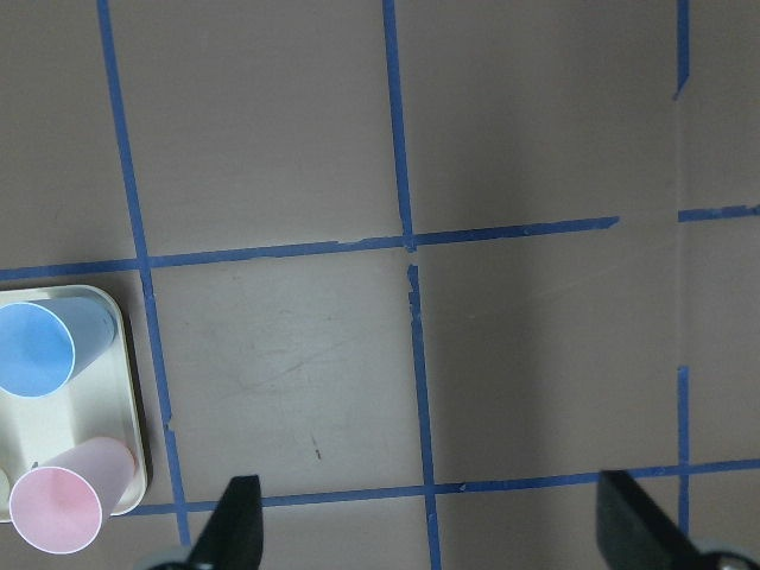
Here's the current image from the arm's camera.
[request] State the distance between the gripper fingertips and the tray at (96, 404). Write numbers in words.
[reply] Forty-five centimetres.
